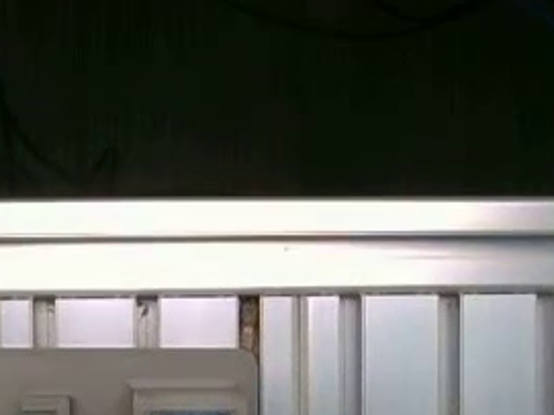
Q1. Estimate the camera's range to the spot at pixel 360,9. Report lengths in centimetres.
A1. About 121.4 centimetres.

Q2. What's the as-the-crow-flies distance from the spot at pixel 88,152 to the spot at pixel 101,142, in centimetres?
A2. About 2.3 centimetres.

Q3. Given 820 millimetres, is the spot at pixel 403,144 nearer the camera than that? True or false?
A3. False.

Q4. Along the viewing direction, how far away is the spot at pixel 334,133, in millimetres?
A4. About 1191 millimetres.

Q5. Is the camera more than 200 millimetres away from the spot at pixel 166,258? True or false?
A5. True.

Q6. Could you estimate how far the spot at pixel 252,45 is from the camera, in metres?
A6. About 1.185 metres.

